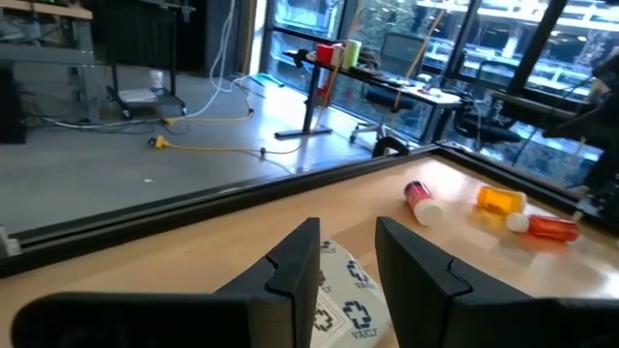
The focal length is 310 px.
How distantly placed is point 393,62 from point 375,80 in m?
1.237

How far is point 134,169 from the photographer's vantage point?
2.133 m

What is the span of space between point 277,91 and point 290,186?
4623 mm

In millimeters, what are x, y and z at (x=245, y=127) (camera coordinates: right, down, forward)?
(-714, -529, 3313)

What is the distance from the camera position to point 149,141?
8.398ft

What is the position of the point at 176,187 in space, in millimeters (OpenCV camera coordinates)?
(-894, 66, 2046)

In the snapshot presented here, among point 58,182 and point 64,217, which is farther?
point 58,182

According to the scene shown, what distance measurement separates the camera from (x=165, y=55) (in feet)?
10.087

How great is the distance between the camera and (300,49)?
9.838 feet

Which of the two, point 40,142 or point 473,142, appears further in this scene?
point 473,142

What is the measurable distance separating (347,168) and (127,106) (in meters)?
2.933

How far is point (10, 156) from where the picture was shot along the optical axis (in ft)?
6.412

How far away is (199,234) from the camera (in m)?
0.361

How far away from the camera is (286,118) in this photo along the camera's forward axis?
386.9 cm

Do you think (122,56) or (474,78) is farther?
(474,78)

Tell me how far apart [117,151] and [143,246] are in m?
2.380

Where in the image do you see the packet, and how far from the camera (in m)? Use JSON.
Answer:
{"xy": [338, 296], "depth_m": 0.262}

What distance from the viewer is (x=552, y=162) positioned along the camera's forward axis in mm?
2574
